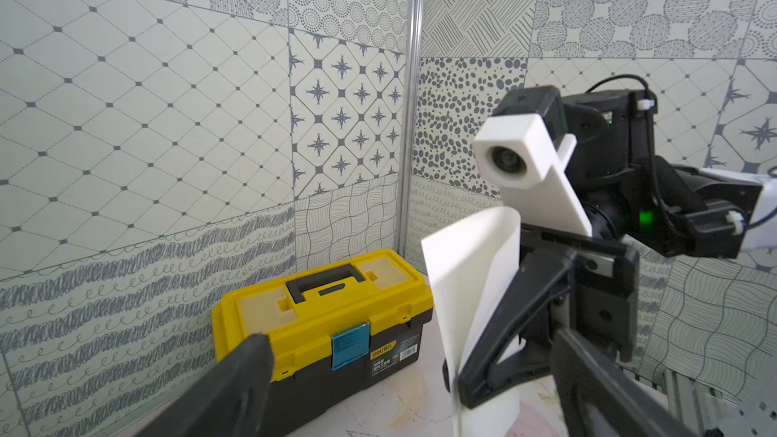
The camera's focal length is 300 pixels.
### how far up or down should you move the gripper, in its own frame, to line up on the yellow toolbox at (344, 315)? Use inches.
down: 12.2

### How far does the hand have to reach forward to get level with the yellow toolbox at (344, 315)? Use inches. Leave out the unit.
10.8

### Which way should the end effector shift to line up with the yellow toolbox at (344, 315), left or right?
left

